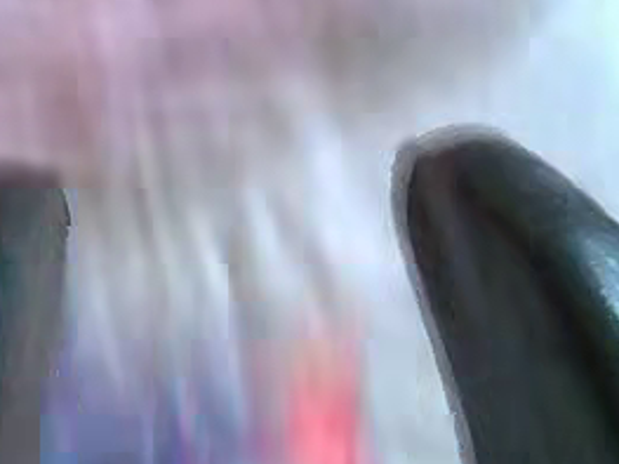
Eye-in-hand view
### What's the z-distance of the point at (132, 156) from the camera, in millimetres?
440 millimetres

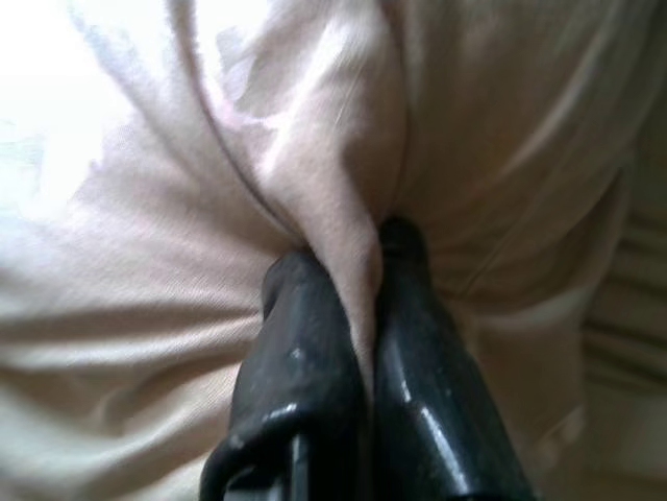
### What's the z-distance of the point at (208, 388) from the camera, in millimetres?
95 millimetres

